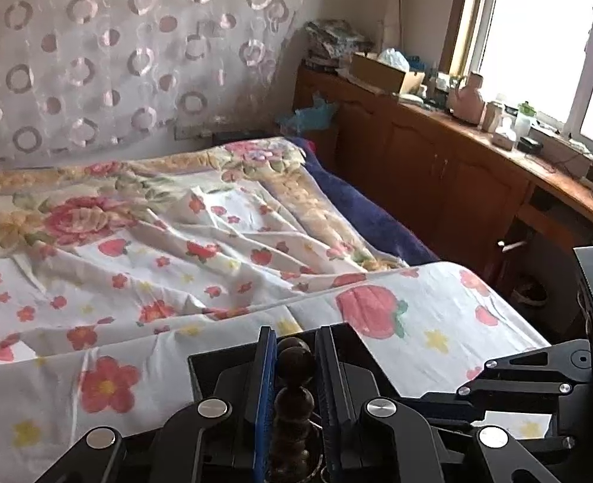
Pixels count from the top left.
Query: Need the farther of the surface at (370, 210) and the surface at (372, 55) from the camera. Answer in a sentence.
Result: The surface at (372, 55) is more distant.
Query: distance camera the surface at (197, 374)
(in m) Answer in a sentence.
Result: Its depth is about 0.228 m.
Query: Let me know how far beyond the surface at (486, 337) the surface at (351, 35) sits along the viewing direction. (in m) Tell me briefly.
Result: Roughly 1.540 m.
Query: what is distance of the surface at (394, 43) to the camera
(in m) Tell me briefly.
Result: Roughly 1.834 m from the viewpoint.
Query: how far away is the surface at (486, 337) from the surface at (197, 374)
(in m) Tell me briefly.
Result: Just about 0.313 m.
